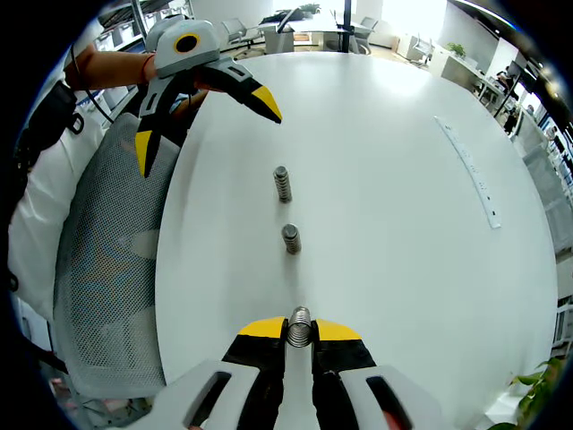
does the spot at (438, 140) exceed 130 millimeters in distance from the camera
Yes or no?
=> Yes
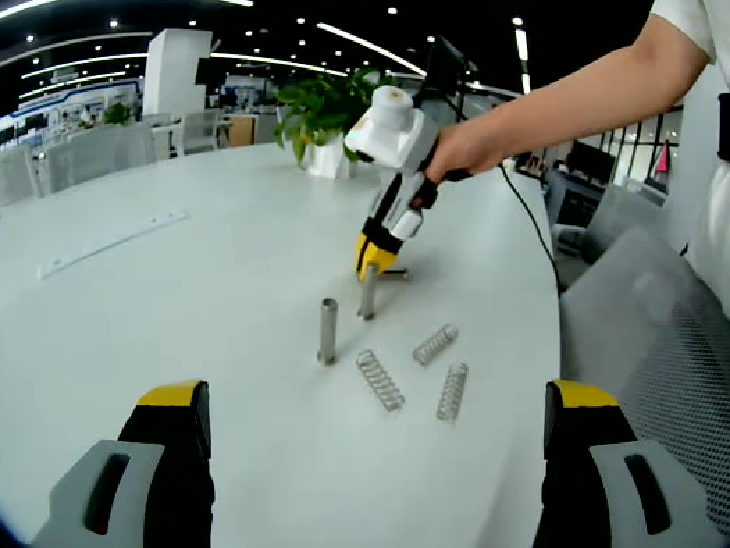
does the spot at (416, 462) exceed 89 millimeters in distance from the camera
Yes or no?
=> Yes
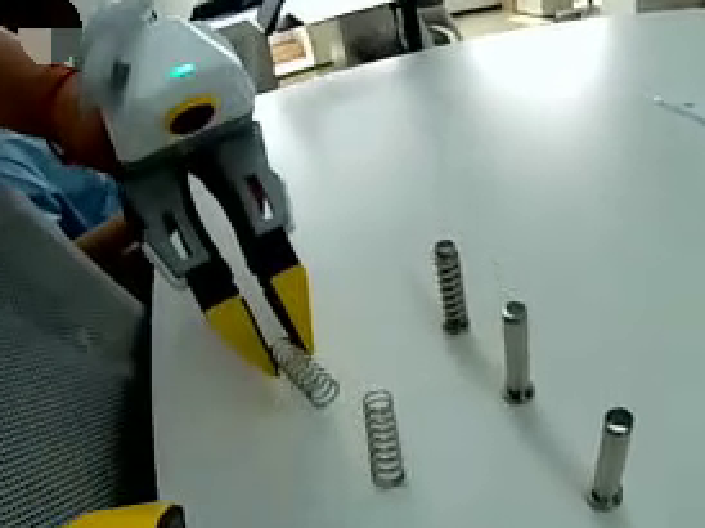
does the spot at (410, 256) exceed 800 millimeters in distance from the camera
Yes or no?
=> No
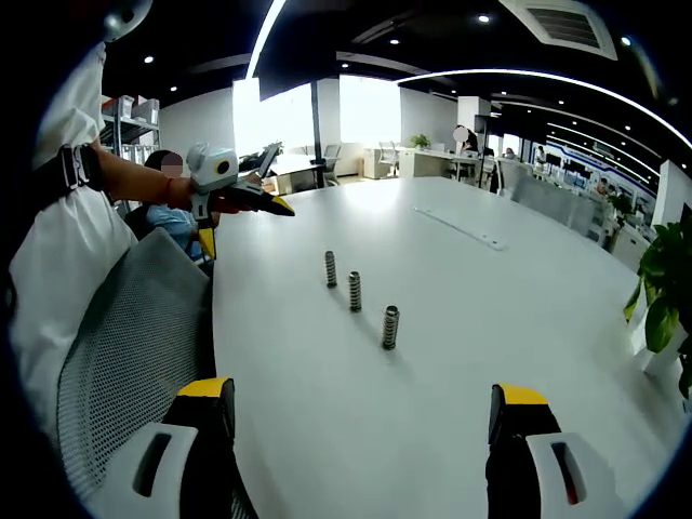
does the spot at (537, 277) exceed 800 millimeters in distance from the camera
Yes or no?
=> No
